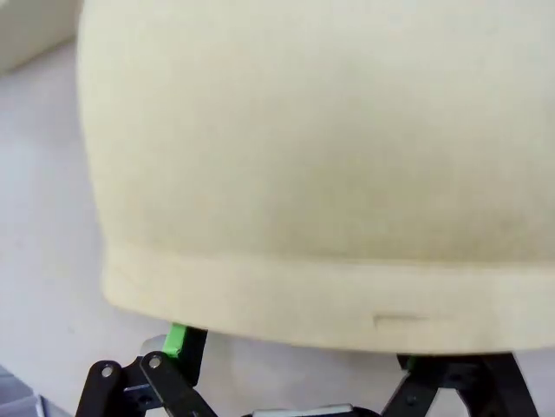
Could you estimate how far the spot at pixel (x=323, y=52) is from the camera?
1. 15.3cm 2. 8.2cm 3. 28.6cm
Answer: 2
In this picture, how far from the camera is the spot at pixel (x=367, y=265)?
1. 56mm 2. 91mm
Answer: 2
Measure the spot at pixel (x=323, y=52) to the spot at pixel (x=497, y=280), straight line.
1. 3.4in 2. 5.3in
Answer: 1
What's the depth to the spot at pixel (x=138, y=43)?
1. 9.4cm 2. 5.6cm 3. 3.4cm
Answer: 1
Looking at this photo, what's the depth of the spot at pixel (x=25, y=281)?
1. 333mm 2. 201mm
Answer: 2
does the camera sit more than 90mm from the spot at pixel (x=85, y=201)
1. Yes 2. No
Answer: 1
